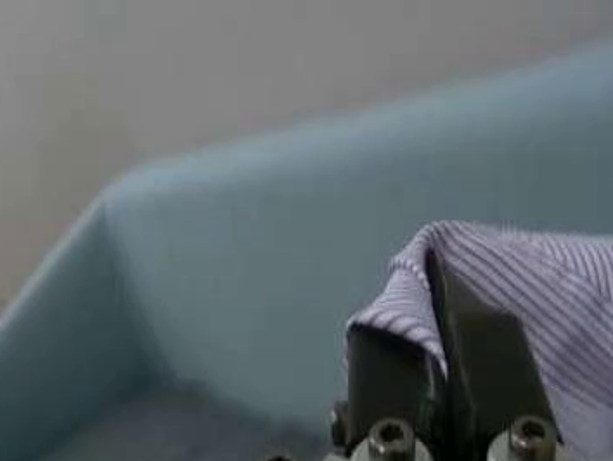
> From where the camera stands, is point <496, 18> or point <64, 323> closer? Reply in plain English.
Point <496, 18> is the nearer one.
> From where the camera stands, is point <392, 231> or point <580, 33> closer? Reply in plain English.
Point <580, 33> is the nearer one.
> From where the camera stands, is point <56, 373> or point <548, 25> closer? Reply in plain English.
Point <548, 25> is the nearer one.
